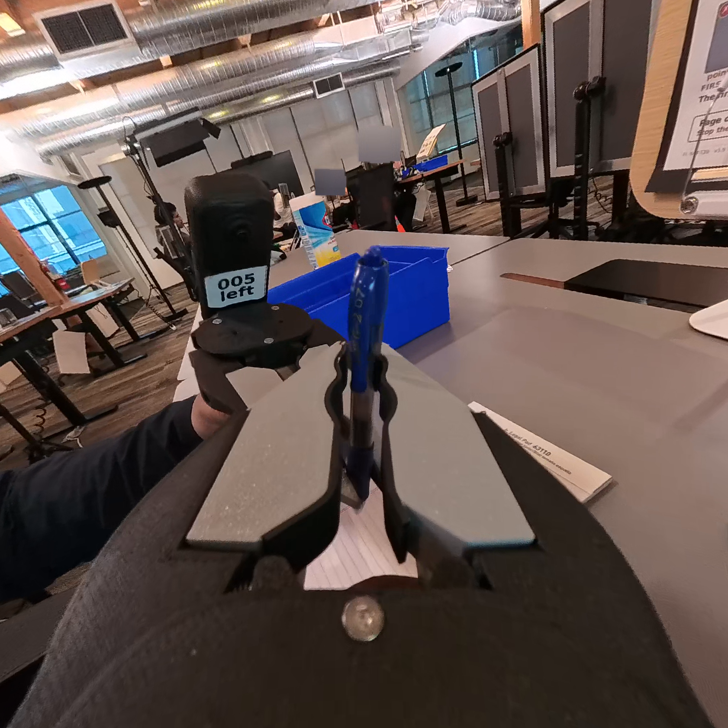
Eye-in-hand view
Prompt: Range to point 49,636?
A: 0.382 m
B: 0.677 m
Response: A

Prompt: What is the distance between the camera and point 232,230?
A: 0.094 m
B: 0.197 m
Response: B

Prompt: Please identify which of point 348,566 and point 443,210 is nearest the camera.
A: point 348,566
B: point 443,210
Response: A

Prompt: Estimate depth: point 568,110.
A: 0.386 m
B: 0.772 m
Response: B

Prompt: depth from camera for point 597,399
A: 0.573 m
B: 0.293 m
Response: B

Prompt: Could you check if point 98,349 is closer to the camera than 8.3 m?
A: No
B: Yes
Response: B

Prompt: How far does point 568,110 sit from point 597,399?
A: 0.784 m
B: 1.128 m
C: 0.545 m
Response: A

